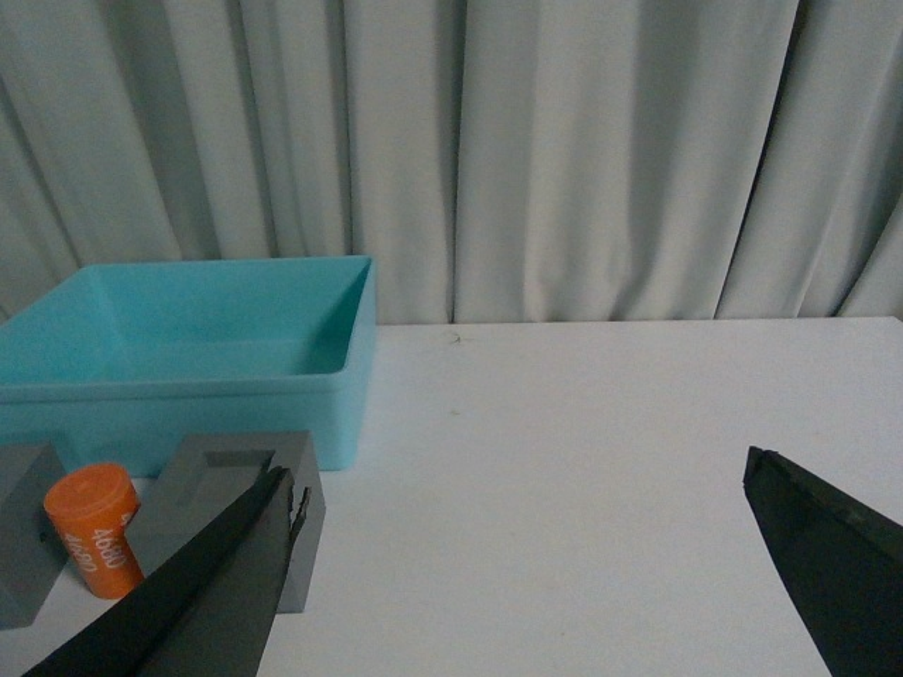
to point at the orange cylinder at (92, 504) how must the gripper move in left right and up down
Left: 9.3 inches / down: 7.6 inches

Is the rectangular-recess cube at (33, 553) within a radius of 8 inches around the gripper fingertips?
No

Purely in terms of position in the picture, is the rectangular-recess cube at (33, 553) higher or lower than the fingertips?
Lower

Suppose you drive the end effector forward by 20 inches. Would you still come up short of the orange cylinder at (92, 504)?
No

